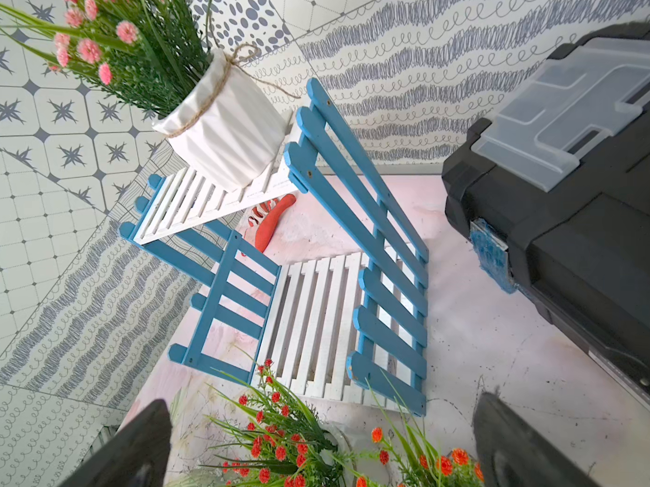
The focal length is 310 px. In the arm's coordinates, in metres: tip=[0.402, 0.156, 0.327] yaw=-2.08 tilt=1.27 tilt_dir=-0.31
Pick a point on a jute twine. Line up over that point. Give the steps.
Jute twine: pixel (234, 62)
Going straight down, the gripper lands at: (466, 485)
Error right in the picture ≈ -0.057 m
Error up in the picture ≈ 0.244 m
Picture right, in the arm's axes = (cos(yaw), sin(yaw)) = (cos(-2.08), sin(-2.08)) = (-0.487, -0.873)
Picture up, in the arm's axes = (-sin(yaw), cos(yaw)) = (0.873, -0.487)
Move = error right × picture right + error up × picture up = -0.057 × (-0.487, -0.873) + 0.244 × (0.873, -0.487) = (0.241, -0.069) m
Target = tip + move = (0.402, 0.156) + (0.241, -0.069) = (0.643, 0.087) m
Length of the move = √(0.241² + (-0.069)²) = 0.251 m
Lined up before the move (within 0.02 m)? 0.251 ≥ 0.02, so no
